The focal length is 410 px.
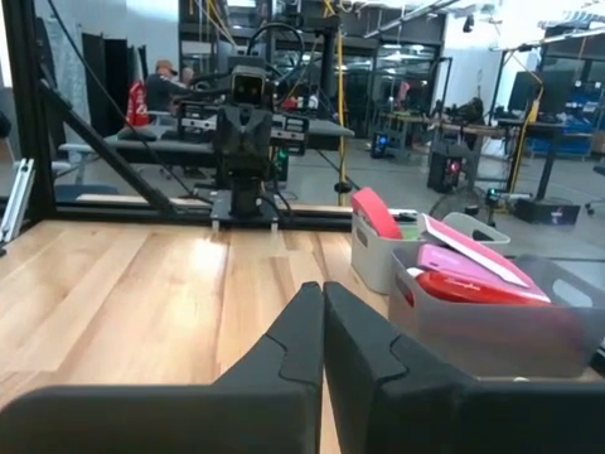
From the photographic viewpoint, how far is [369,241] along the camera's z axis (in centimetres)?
55.6

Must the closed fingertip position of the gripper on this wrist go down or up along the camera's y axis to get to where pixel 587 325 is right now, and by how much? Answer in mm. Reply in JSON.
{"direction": "down", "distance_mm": 73}

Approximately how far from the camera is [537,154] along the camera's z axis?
556.9 cm

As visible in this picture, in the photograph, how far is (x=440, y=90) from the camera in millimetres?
5601

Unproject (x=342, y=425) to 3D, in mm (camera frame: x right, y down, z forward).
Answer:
(8, 41, 84)

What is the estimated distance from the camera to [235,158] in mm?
713

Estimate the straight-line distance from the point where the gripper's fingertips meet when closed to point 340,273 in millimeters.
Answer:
500

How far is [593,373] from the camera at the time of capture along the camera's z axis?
421 mm

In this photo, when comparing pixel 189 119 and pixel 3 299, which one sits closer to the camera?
pixel 3 299

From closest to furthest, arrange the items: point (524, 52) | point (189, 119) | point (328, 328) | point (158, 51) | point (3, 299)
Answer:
point (328, 328), point (3, 299), point (189, 119), point (158, 51), point (524, 52)

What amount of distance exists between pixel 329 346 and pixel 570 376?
43.0 centimetres

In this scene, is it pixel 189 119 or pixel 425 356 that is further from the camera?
pixel 189 119

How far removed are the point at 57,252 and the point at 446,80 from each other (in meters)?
5.74

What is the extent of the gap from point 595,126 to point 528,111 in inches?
74.02

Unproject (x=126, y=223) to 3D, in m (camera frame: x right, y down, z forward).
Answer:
(-0.318, -0.005, 0.725)

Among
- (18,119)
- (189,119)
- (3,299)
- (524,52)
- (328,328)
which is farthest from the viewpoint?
(524,52)

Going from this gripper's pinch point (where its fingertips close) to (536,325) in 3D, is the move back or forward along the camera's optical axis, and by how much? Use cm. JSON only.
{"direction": "forward", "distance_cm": 27.0}

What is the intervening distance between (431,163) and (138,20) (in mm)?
4006

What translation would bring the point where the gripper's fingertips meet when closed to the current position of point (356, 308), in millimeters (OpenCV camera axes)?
(5, -2, -22)

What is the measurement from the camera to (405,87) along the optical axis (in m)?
5.59

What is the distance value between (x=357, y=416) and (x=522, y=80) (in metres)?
5.33

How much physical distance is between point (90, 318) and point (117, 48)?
18.129ft

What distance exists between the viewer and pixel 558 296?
0.47 metres

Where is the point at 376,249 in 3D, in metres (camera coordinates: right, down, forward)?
(0.095, 0.029, 0.536)

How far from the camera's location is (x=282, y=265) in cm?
61.1

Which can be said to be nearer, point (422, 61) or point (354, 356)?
point (354, 356)

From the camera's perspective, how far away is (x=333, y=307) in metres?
0.09
